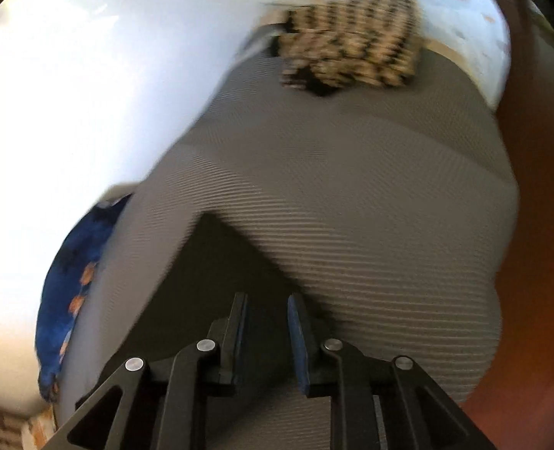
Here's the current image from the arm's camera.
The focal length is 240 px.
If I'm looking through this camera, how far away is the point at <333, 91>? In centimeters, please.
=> 32.4 cm
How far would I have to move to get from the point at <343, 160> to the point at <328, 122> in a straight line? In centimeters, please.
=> 8.4 cm
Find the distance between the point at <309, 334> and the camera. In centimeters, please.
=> 8.2 cm
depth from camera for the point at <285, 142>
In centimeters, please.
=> 29.5 cm
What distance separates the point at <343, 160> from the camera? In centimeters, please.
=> 23.6 cm
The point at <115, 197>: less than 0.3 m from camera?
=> No
